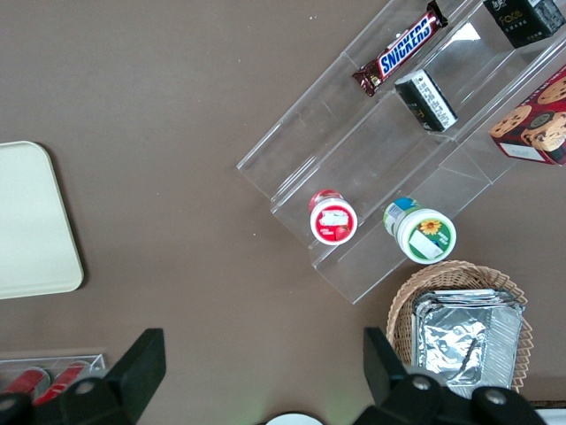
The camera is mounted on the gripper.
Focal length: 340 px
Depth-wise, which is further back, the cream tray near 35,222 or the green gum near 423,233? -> That's the cream tray.
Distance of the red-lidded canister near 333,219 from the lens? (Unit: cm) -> Approximately 39.6 cm.
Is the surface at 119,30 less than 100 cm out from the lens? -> Yes.
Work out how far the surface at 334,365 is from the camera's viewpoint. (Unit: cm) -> 64.3 cm.
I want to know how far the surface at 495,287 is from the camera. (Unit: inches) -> Around 21.2 in.
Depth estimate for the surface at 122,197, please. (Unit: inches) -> Somewhere near 22.4 in.
